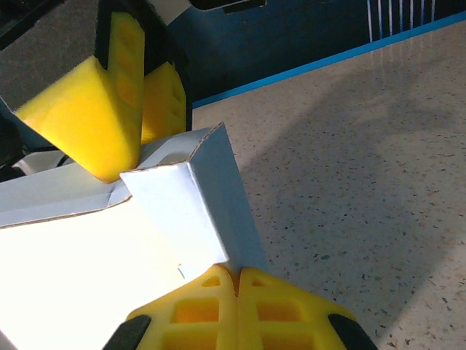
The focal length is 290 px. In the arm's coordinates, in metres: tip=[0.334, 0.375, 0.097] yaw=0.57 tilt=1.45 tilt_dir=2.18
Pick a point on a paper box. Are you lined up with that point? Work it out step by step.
Paper box: pixel (72, 248)
Where the gripper would land if lowered straight down: (238, 283)
Gap right in the picture ≈ -0.058 m
Gap up in the picture ≈ 0.013 m
Picture right, in the arm's axes = (cos(yaw), sin(yaw)) = (cos(0.57), sin(0.57)) = (0.842, 0.540)
Picture up, in the arm's axes = (-sin(yaw), cos(yaw)) = (-0.540, 0.842)
Move = gap right × picture right + gap up × picture up = -0.058 × (0.842, 0.540) + 0.013 × (-0.540, 0.842) = (-0.056, -0.020) m
New position = tip + move = (0.334, 0.375) + (-0.056, -0.020) = (0.278, 0.355) m
Length of the move = √((-0.056)² + (-0.020)²) = 0.059 m
Lined up (within 0.02 m)? 0.059 ≥ 0.02, so no
